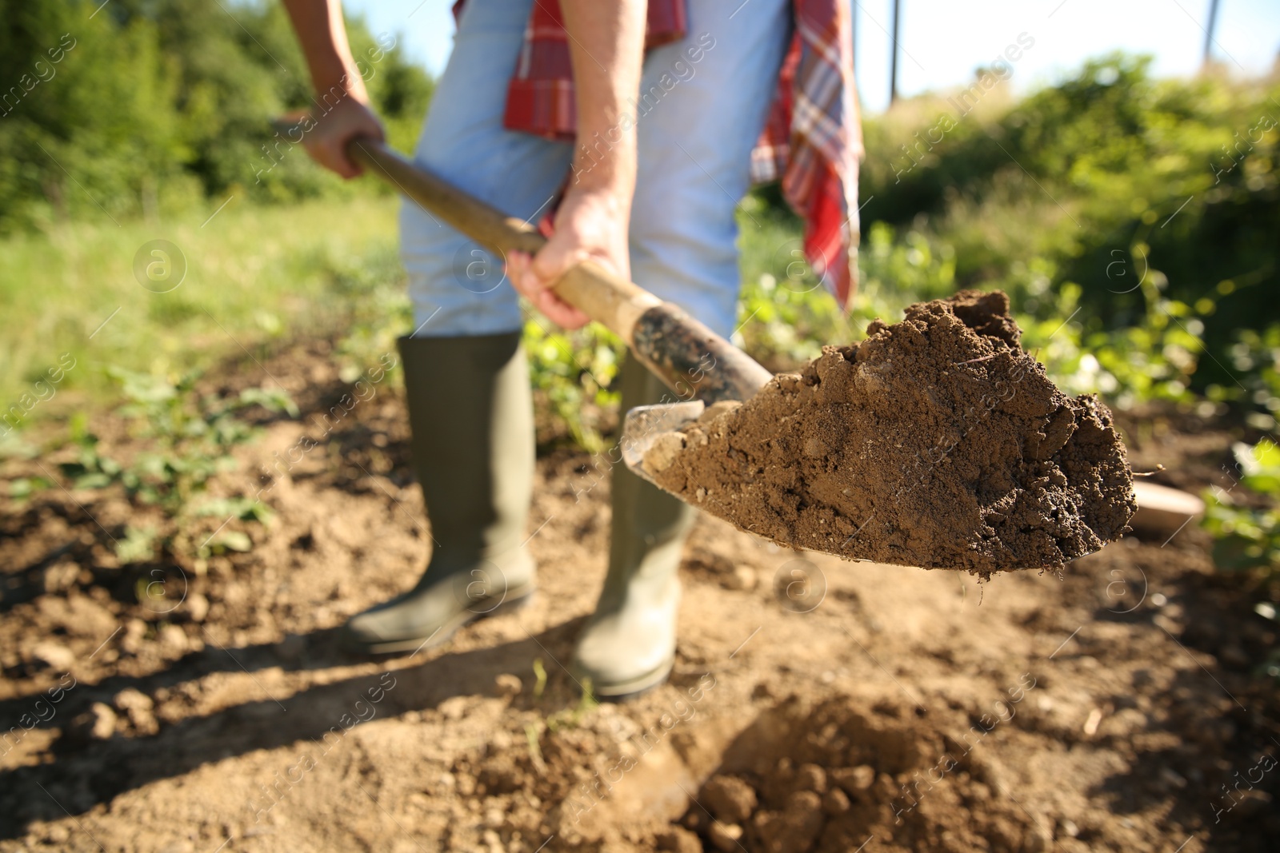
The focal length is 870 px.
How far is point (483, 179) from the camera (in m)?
1.167
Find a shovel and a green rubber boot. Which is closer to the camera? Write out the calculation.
Shovel: pixel (853, 413), depth ≈ 72.0 cm
Green rubber boot: pixel (638, 575), depth ≈ 117.9 cm
Depths: 72.0 < 117.9
Closer to the camera: shovel
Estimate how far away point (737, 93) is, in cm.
106.5
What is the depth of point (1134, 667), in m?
1.200
